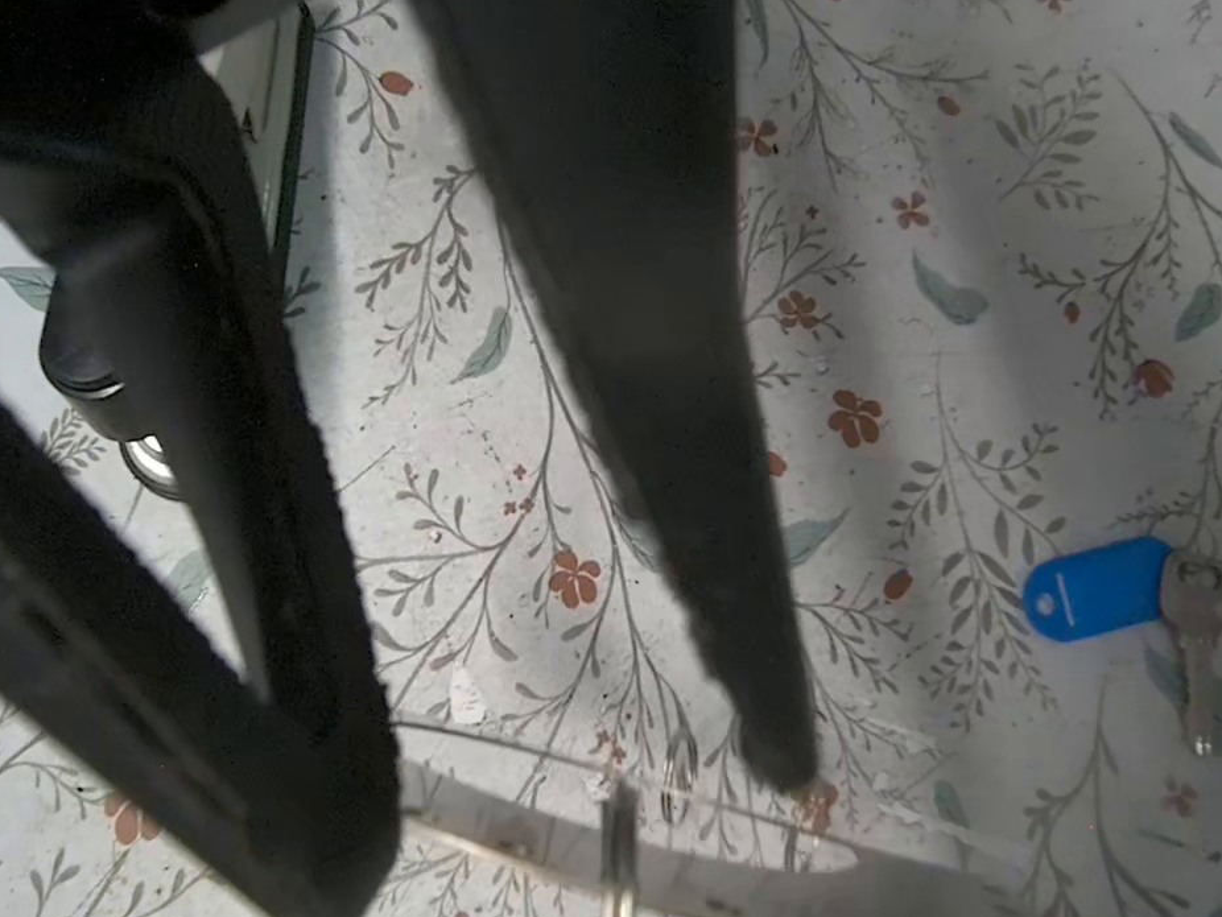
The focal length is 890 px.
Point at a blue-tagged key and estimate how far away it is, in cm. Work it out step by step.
Location: (1090, 594)
Endpoints: (1025, 609), (1161, 576)
Span in the image = √((1161 − 1025)² + (609 − 576)²) = 140 px
Actual span ≈ 4.1 cm
Distance = focal length × actual span ÷ span in the image = 890 × 4.1 ÷ 140 = 26.1 cm
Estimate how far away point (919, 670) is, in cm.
25.4
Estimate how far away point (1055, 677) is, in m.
0.254
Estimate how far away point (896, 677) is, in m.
0.254
